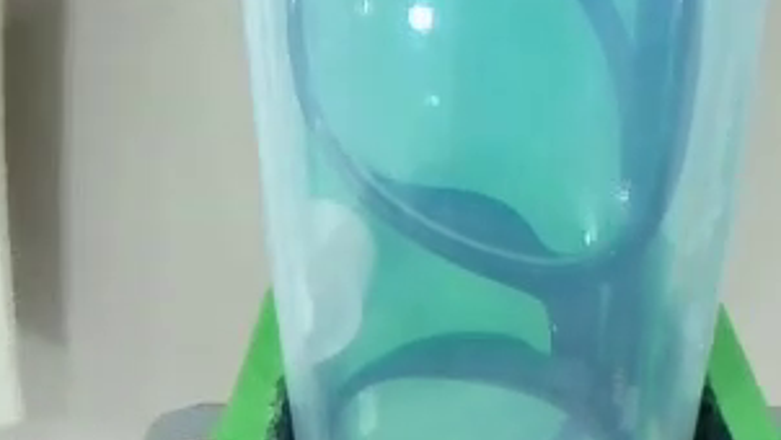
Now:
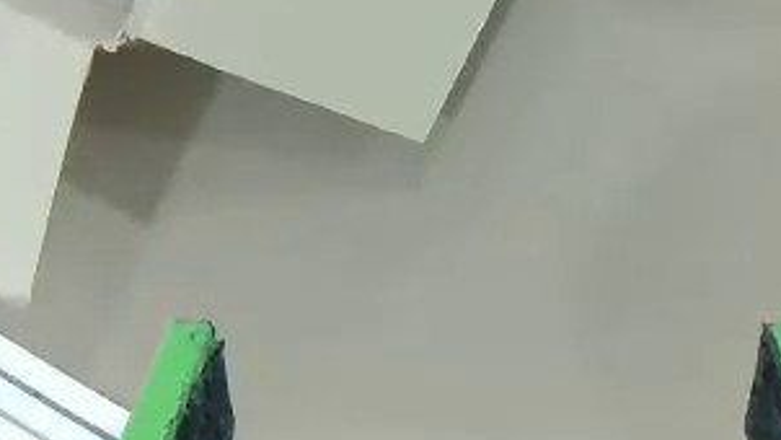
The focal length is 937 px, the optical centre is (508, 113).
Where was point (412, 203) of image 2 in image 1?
[69, 425]
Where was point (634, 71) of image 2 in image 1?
[236, 262]
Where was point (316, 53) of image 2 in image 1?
out of view
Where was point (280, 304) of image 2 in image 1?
out of view
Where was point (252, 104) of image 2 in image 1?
out of view
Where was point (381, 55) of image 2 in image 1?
out of view
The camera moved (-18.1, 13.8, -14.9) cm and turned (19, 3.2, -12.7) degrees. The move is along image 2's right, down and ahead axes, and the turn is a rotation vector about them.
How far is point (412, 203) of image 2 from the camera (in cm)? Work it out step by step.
In image 1: (69, 425)
Lens distortion: too large to triangulate
Depth ≈ 41.5 cm
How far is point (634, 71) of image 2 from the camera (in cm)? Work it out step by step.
In image 1: (236, 262)
Lens distortion: too large to triangulate
Depth ≈ 41.2 cm
